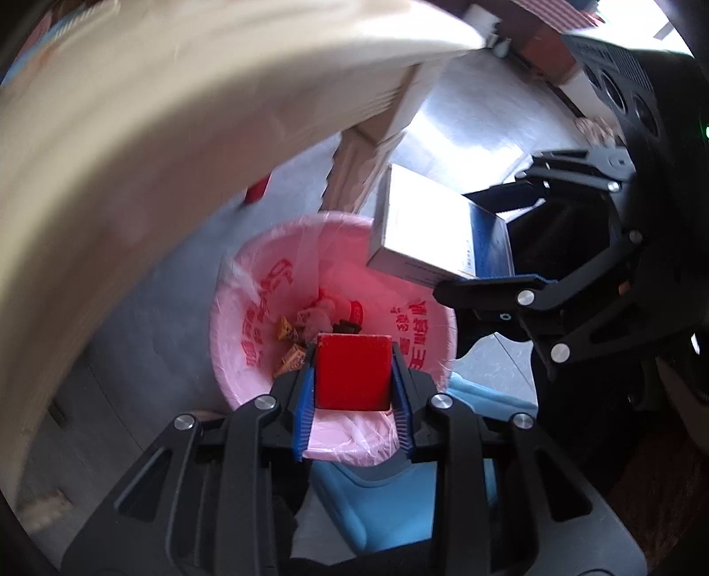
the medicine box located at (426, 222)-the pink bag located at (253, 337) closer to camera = the medicine box
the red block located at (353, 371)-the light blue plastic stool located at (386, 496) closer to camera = the red block
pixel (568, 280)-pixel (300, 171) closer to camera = pixel (568, 280)
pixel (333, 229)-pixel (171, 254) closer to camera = pixel (333, 229)
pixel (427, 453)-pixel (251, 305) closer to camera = pixel (427, 453)
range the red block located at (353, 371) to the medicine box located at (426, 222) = 7.5 centimeters
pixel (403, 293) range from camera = 35.0 centimeters
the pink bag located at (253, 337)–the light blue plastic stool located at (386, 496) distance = 27.9 centimeters
